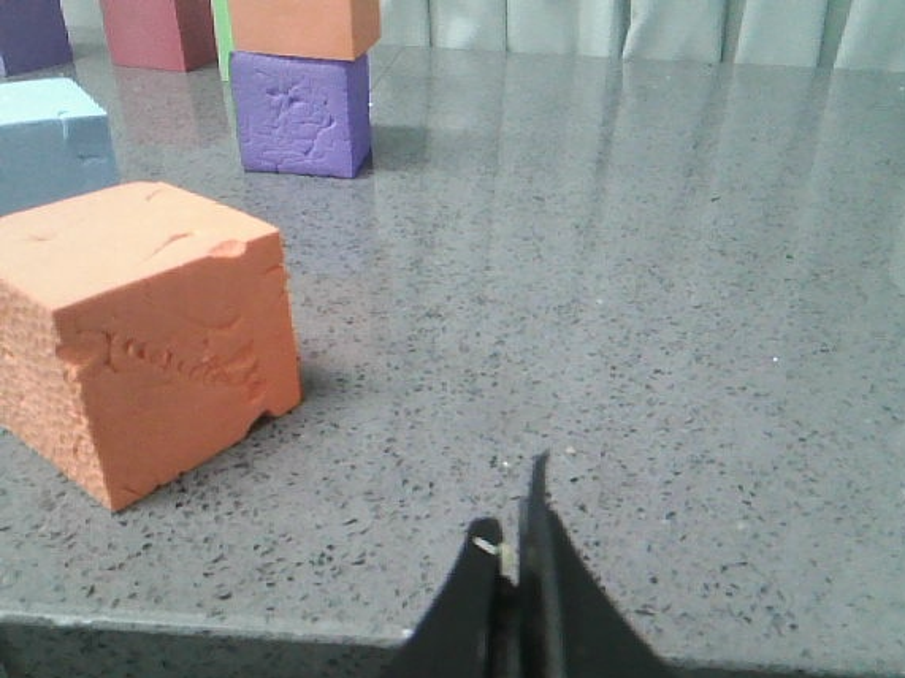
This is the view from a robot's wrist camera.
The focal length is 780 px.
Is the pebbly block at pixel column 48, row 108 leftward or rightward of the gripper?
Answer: left
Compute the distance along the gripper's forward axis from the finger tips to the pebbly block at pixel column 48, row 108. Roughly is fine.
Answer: 8 in
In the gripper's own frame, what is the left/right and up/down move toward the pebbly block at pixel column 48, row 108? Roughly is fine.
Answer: 7 in to the left / 2 in up
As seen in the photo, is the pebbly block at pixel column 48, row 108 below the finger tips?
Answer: no
